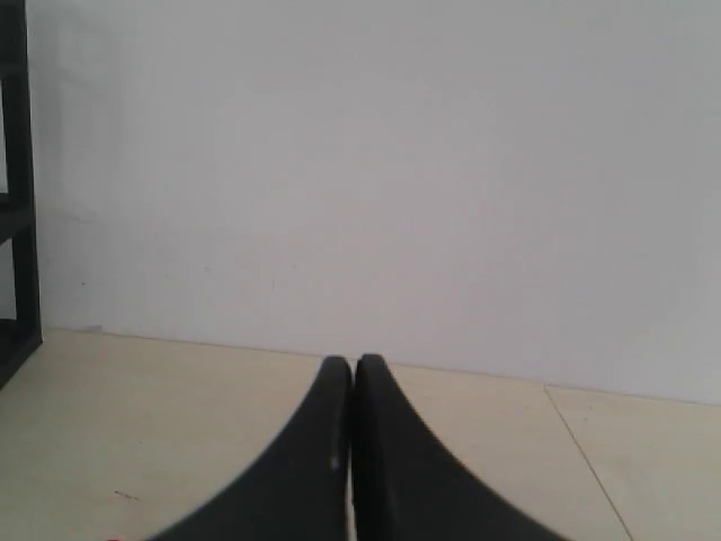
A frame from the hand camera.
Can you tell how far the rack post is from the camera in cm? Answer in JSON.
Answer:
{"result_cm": 56.0}
